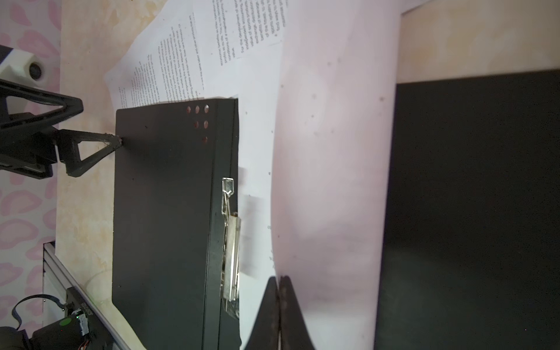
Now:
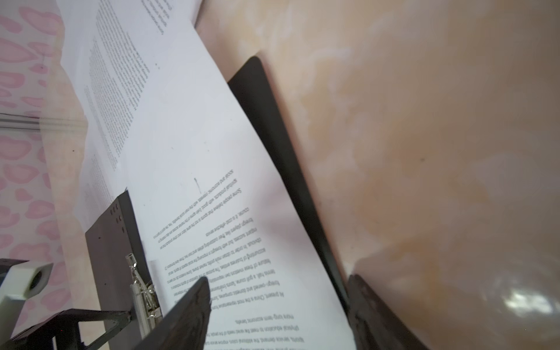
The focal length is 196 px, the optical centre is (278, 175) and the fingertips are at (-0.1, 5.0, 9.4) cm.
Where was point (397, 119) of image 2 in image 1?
out of view
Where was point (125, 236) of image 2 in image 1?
[205, 148]
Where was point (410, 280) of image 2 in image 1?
out of view
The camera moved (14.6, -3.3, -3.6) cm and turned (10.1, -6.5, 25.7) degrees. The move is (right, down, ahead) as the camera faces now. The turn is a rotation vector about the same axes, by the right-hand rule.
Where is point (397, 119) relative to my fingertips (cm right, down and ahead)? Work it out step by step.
In image 1: out of view, so can't triangulate
Estimated depth ≈ 7.8 cm
Right of the camera = (x - centre x) * depth / focal length = (397 - 278) * 7.8 / 196 = 4.7 cm
Down from the camera = (y - centre y) * depth / focal length = (119 - 175) * 7.8 / 196 = -2.2 cm
Offset = (right, down, depth) - fingertips = (4.7, -2.2, 7.8) - (-0.1, 5.0, 9.4) = (4.8, -7.2, -1.6) cm
Between the fingers? no
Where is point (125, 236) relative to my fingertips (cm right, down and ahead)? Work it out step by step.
In image 1: (205, 148)
Lens distortion: small
Corrected for the turn = (205, 148) rotated by (-10.1, 6.5, -25.7) degrees = (232, 210)
Disparity in x = 232 - 125 = 107 px
Pixels from centre = 232 - 278 = -46 px
Depth = (focal length * move right - pixels from centre * move ahead) / disparity = (196 * 14.6 - (-46) * (-3.6)) / 107 = (2861.6 - 165.6) / 107 = 2696 / 107 = 25.2 cm
Right of the camera ≈ -19.8 cm
Down from the camera ≈ 7.4 cm
Offset = (right, down, depth) - fingertips = (-19.8, 7.4, 25.2) - (-0.1, 5.0, 9.4) = (-19.7, 2.4, 15.8) cm
Between the fingers? no
